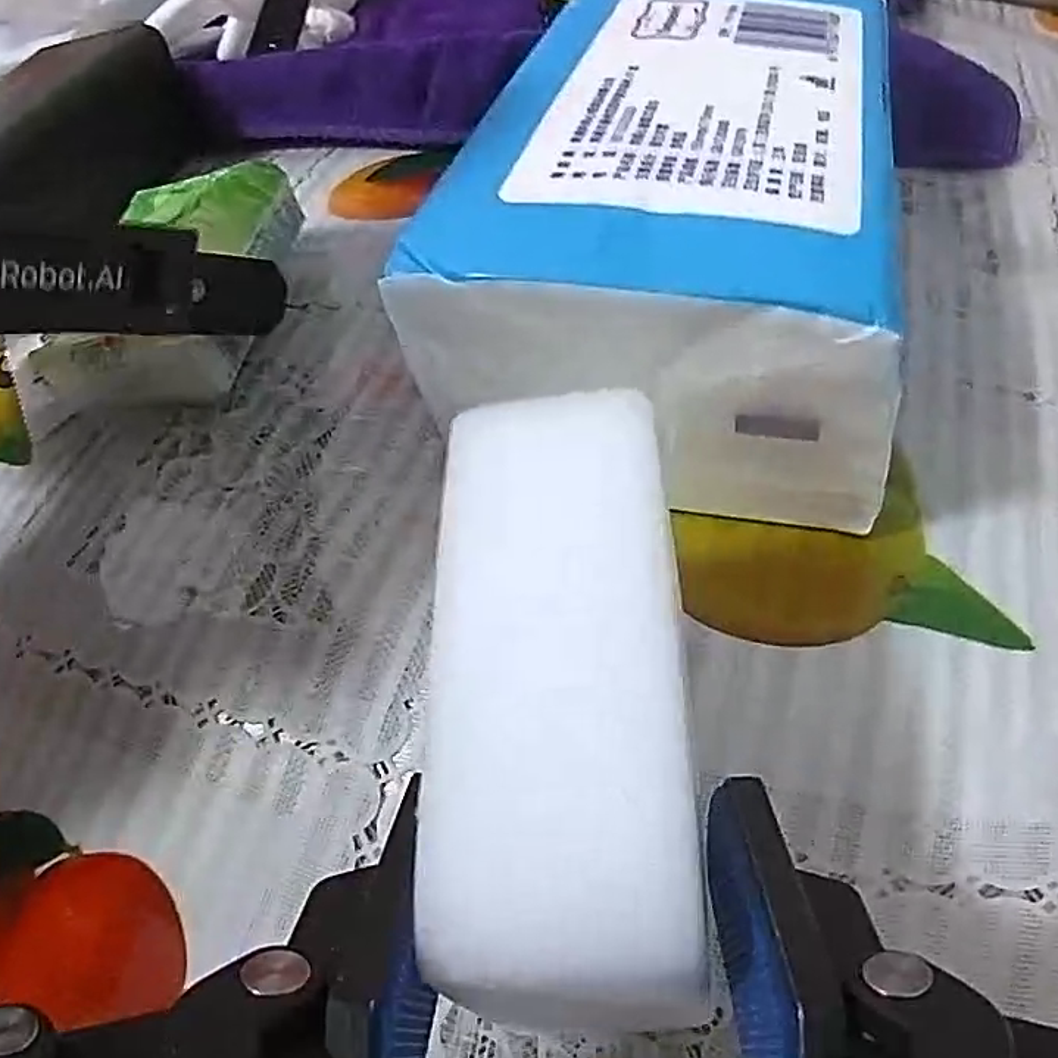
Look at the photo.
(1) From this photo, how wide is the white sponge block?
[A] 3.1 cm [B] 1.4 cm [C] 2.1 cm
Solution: [A]
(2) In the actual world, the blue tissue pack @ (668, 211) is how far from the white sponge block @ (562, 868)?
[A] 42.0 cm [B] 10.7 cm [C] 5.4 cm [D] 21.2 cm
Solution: [B]
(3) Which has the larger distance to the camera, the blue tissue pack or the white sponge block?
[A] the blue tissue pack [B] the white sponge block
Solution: [A]
